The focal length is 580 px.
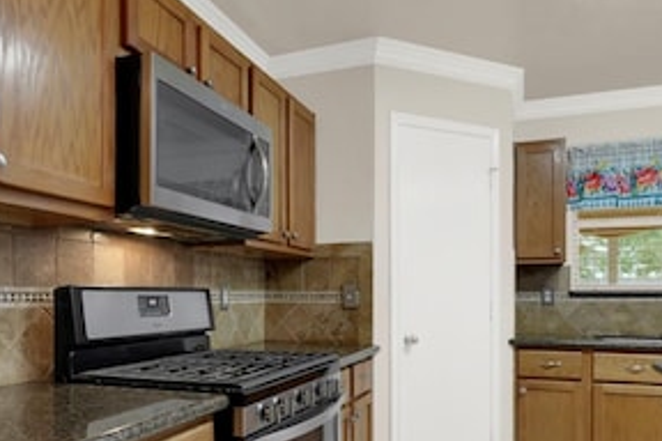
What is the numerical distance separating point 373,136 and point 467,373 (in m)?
1.38

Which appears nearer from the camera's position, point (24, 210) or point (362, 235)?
point (24, 210)

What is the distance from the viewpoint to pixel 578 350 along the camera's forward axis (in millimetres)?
3263

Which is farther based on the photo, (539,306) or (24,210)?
(539,306)

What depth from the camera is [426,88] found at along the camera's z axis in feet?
10.7

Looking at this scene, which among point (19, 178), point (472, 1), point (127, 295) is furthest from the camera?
point (472, 1)

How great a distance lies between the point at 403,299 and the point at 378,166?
70cm

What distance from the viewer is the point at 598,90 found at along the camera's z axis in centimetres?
392

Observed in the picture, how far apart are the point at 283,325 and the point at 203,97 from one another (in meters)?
1.59

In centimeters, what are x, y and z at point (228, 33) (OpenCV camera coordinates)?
(-50, -88, 289)

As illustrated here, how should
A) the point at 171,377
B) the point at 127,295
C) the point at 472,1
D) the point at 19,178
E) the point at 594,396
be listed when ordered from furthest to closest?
the point at 594,396
the point at 472,1
the point at 127,295
the point at 171,377
the point at 19,178

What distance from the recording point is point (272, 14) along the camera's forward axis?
2.80m

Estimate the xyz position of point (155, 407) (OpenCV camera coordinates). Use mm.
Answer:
(-398, 426, 1242)

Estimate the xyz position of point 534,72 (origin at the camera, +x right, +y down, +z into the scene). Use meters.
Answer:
(1.18, -0.84, 3.58)

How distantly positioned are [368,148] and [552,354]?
159 centimetres

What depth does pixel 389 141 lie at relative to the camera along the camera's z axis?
122 inches

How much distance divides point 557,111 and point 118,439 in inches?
148

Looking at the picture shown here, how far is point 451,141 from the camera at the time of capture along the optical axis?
10.7 feet

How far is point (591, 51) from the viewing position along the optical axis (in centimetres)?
332

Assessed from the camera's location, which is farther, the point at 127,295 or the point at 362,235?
the point at 362,235

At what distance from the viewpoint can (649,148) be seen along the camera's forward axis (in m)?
3.84

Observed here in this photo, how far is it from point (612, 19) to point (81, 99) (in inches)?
99.5

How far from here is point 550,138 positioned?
13.0 feet
